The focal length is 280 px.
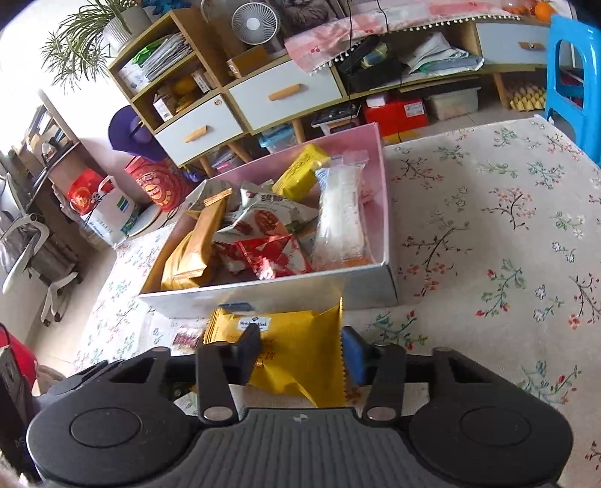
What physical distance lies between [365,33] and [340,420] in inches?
38.23

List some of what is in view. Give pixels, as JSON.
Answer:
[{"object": "yellow snack pouch", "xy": [297, 353]}]

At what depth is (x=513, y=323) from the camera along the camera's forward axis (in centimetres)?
13.5

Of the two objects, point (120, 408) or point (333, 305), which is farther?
point (333, 305)

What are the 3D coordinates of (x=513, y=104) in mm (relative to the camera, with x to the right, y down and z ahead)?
(816, -619, 705)

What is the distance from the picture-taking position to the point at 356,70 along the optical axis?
73.1 centimetres

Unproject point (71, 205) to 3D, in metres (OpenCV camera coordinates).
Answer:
(-1.418, -0.365, 1.250)

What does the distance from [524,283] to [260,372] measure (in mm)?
182

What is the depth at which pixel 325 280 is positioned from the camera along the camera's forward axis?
16.5 cm

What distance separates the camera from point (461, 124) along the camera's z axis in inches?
30.99

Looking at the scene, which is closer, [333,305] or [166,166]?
[333,305]

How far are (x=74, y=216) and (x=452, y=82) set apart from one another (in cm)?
208.1

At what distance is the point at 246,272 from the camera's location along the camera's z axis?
0.834 feet

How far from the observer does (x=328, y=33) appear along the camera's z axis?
2.174 ft

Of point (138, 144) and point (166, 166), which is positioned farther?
point (166, 166)

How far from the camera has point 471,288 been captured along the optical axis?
0.535ft

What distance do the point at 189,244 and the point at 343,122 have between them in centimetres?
85.1

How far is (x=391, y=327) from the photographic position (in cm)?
17.3
